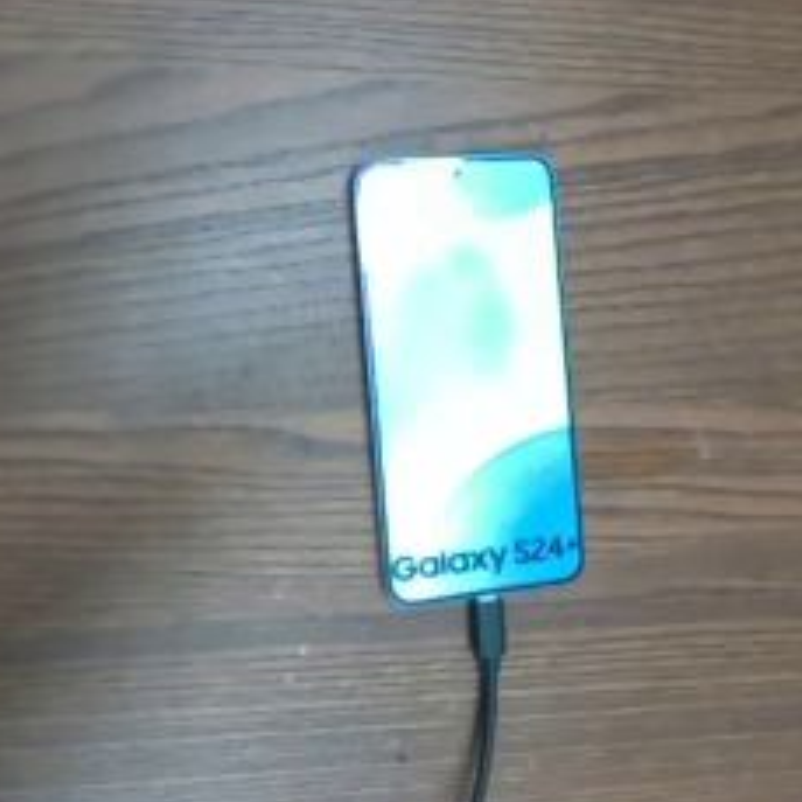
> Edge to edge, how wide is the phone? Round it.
0.07 meters
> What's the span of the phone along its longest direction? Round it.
0.16 meters
